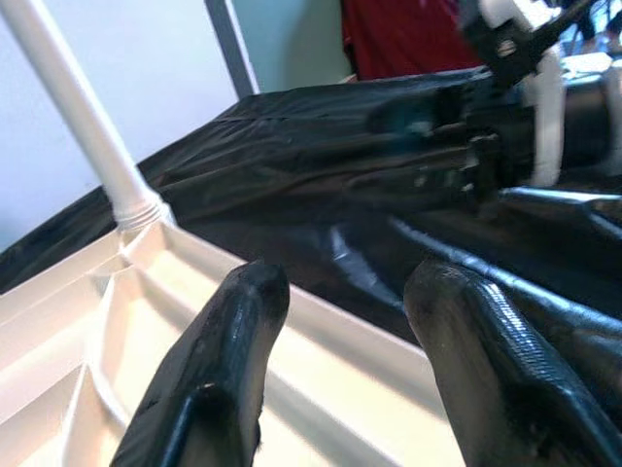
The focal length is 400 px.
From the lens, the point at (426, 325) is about 9.2 cm away.
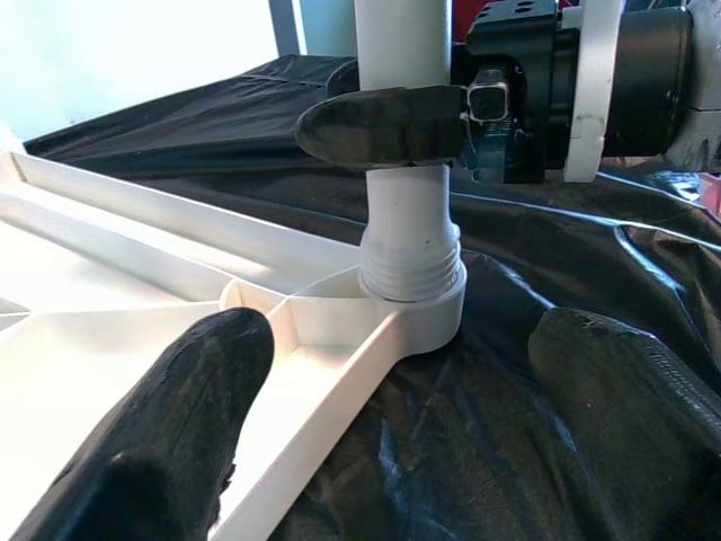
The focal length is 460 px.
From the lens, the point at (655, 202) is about 30.2 cm away.
